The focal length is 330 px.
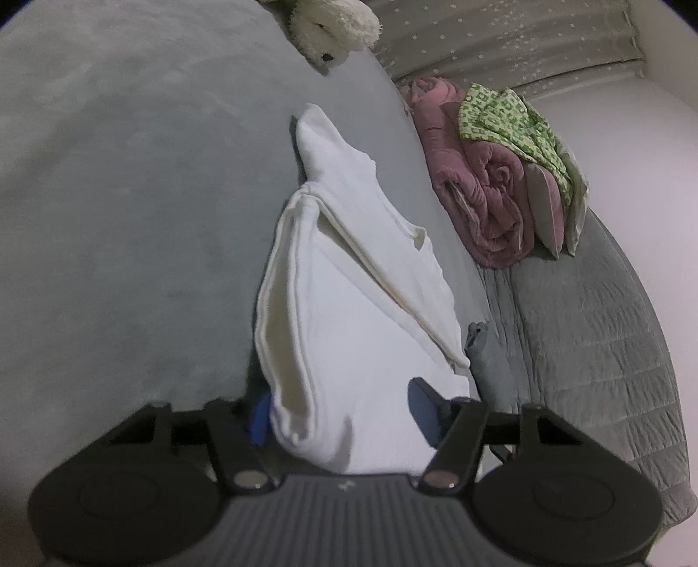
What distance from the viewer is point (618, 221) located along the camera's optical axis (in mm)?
1052

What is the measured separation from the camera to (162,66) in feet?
0.413

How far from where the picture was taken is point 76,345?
7.5cm

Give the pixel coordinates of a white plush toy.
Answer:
[331,22]

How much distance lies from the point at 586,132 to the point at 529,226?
4.014 ft

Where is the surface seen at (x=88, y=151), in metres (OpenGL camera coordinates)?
(-0.101, 0.062, -0.087)

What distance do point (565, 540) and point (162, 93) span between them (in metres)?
0.224

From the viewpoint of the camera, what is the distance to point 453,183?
2.856 feet

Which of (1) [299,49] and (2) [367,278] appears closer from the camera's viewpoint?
(2) [367,278]

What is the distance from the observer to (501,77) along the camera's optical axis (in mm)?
1657

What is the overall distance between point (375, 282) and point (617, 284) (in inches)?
46.28

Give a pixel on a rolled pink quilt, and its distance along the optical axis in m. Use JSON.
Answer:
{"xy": [475, 183], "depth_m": 0.878}

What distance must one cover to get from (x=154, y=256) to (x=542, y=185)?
1.050m

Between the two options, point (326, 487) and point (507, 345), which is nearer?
point (326, 487)

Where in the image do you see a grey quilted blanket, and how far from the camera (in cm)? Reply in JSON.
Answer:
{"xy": [588, 327], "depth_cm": 87.4}

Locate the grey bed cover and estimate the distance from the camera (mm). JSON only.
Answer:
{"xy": [130, 196], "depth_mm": 104}

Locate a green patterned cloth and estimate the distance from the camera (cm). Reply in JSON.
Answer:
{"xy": [510, 117], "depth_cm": 90.5}

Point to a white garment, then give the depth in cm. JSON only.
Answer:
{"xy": [349, 271], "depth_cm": 23.5}

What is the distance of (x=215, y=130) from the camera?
159mm

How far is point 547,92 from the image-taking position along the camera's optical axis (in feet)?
5.424

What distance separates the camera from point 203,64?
159 mm

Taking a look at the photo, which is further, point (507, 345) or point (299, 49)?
point (507, 345)

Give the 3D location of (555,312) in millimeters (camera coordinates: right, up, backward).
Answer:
(717, -16, -954)
